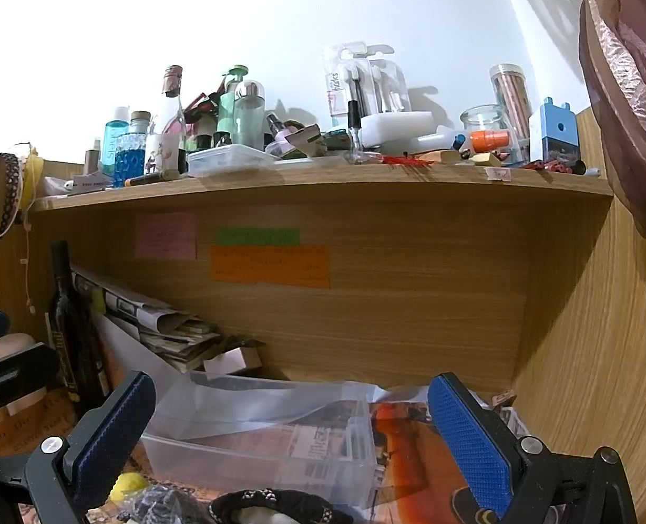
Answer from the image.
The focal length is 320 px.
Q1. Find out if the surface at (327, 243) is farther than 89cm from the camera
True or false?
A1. false

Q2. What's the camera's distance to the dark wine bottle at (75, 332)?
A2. 36.4cm

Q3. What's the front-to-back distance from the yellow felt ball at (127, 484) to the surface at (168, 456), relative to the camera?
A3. 4.9cm

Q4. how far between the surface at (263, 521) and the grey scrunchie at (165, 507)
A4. 8.9cm

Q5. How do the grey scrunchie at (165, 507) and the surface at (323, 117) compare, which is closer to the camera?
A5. the grey scrunchie at (165, 507)

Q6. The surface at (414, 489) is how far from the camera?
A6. 30.4cm

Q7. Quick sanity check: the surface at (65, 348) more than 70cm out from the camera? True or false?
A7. false

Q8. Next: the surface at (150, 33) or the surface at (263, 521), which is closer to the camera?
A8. the surface at (263, 521)

